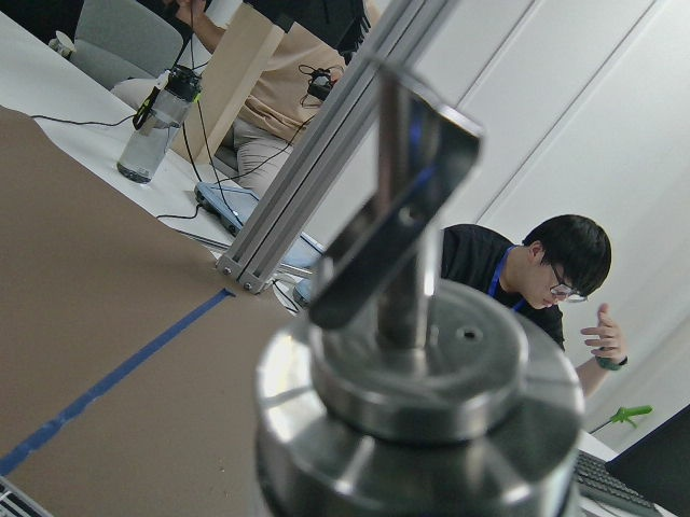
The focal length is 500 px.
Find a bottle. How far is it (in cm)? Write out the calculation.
Pixel: (159, 119)
Opposite edges: (127, 177), (187, 68)
Size in pixels = sqrt((187 - 127)**2 + (177 - 68)**2) = 124 px
Actual size ~ 24.1 cm
Distance from the camera = focal length * actual size / size in pixels = 500 * 24.1 / 124 = 97.2 cm
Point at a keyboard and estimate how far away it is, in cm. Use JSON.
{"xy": [597, 485], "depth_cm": 102.1}
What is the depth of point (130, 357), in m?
0.420
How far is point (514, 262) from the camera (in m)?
1.222
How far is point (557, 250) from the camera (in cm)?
109.6
